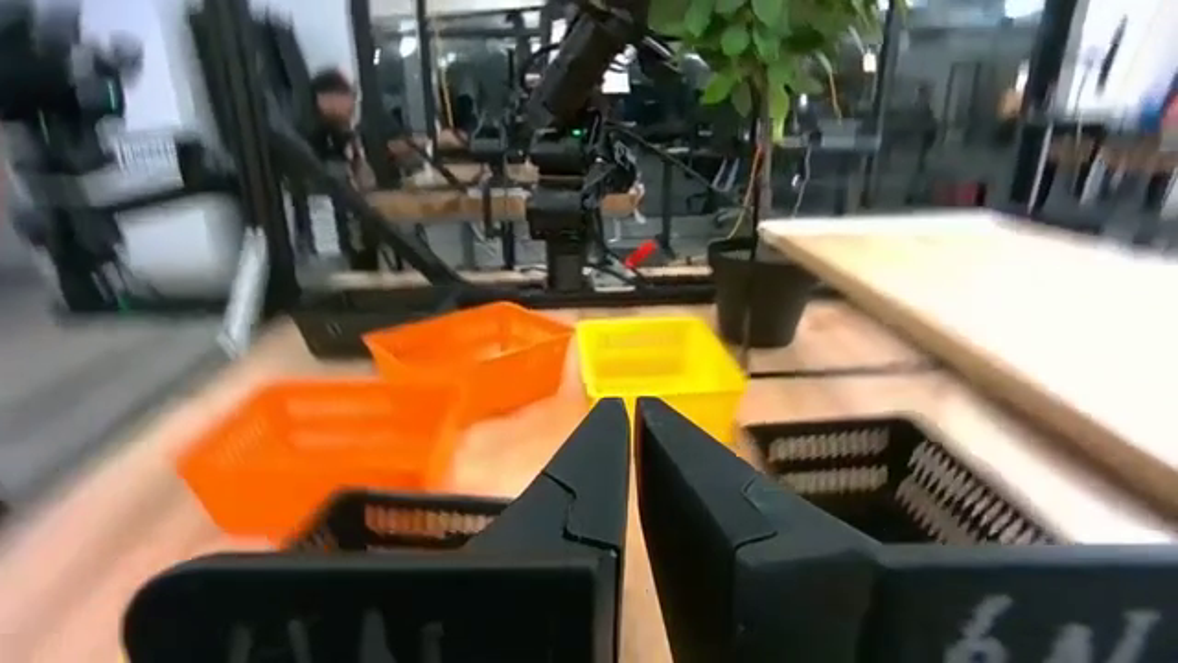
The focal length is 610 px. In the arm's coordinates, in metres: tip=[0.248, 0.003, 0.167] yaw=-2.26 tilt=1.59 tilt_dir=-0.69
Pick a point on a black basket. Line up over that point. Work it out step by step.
Black basket: pixel (869, 468)
Where the gripper would land: below the picture
Offset right in the picture ≈ 0.165 m
Offset up in the picture ≈ 0.234 m
Picture right, in the arm's axes = (cos(yaw), sin(yaw)) = (cos(-2.26), sin(-2.26)) = (-0.636, -0.772)
Picture up, in the arm's axes = (-sin(yaw), cos(yaw)) = (0.772, -0.636)
Move = offset right × picture right + offset up × picture up = 0.165 × (-0.636, -0.772) + 0.234 × (0.772, -0.636) = (0.076, -0.276) m
Goal = tip + move = (0.248, 0.003) + (0.076, -0.276) = (0.324, -0.273) m
Length of the move = √(0.076² + (-0.276)²) = 0.286 m
Lined up to begin with (within 0.02 m)? 0.286 ≥ 0.02, so no
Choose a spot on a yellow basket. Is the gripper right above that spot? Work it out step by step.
Yellow basket: pixel (659, 358)
Where the gripper would land: below the picture
Offset right in the picture ≈ 0.052 m
Offset up in the picture ≈ 0.417 m
Picture right, in the arm's axes = (cos(yaw), sin(yaw)) = (cos(-2.26), sin(-2.26)) = (-0.636, -0.772)
Picture up, in the arm's axes = (-sin(yaw), cos(yaw)) = (0.772, -0.636)
Move = offset right × picture right + offset up × picture up = 0.052 × (-0.636, -0.772) + 0.417 × (0.772, -0.636) = (0.289, -0.305) m
Goal = tip + move = (0.248, 0.003) + (0.289, -0.305) = (0.537, -0.302) m
Length of the move = √(0.289² + (-0.305)²) = 0.420 m
Lined up (within 0.02 m)? 0.420 ≥ 0.02, so no
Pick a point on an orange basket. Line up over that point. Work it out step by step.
Orange basket: pixel (321, 435)
Where the gripper would land: below the picture
Offset right in the picture ≈ -0.209 m
Offset up in the picture ≈ 0.293 m
Picture right, in the arm's axes = (cos(yaw), sin(yaw)) = (cos(-2.26), sin(-2.26)) = (-0.636, -0.772)
Picture up, in the arm's axes = (-sin(yaw), cos(yaw)) = (0.772, -0.636)
Move = offset right × picture right + offset up × picture up = -0.209 × (-0.636, -0.772) + 0.293 × (0.772, -0.636) = (0.359, -0.025) m
Goal = tip + move = (0.248, 0.003) + (0.359, -0.025) = (0.607, -0.022) m
Length of the move = √(0.359² + (-0.025)²) = 0.360 m
Lined up to begin with (within 0.02 m)? 0.360 ≥ 0.02, so no
